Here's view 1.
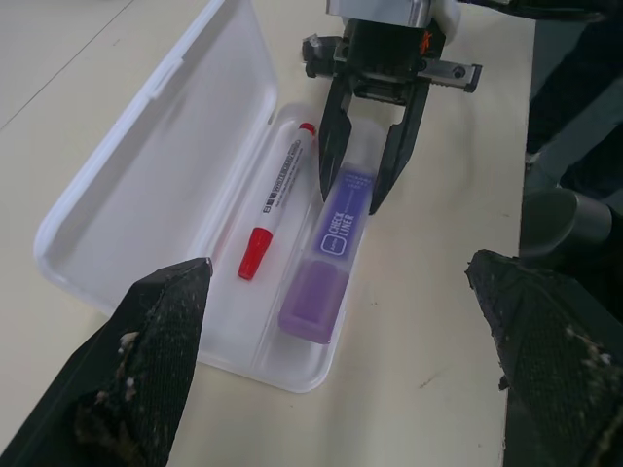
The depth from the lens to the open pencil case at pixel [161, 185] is 7.6 inches.
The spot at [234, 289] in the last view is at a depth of 9.2 inches.
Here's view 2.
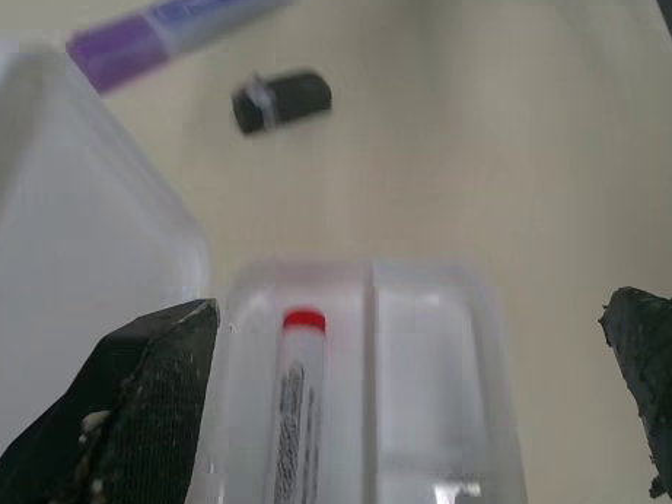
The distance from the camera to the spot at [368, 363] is 7.1 inches.
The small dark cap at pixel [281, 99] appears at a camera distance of 9.2 inches.
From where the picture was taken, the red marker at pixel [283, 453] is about 6.4 inches away.
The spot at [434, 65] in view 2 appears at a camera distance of 10.3 inches.
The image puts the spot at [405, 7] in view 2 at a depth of 11.3 inches.
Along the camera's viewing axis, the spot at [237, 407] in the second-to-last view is 8.1 inches out.
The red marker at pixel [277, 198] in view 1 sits 10.2 inches from the camera.
